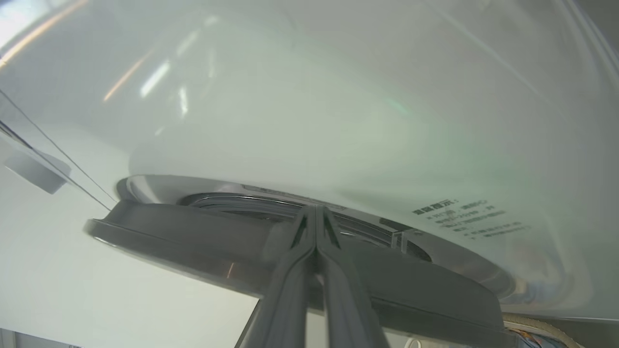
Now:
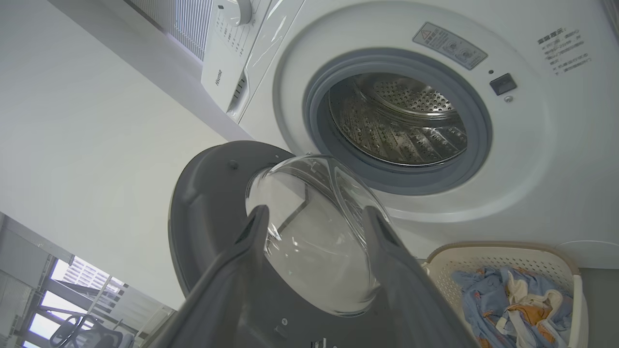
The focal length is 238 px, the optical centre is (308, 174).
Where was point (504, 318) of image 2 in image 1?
out of view
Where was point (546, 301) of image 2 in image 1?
out of view
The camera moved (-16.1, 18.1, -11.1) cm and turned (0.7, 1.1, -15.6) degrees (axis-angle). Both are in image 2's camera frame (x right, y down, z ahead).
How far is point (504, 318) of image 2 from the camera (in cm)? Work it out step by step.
Match in image 1: out of view, so can't triangulate
Depth by eye: about 40.4 cm
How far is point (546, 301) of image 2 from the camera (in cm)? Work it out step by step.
Match in image 1: out of view, so can't triangulate
Depth by eye: about 39.1 cm
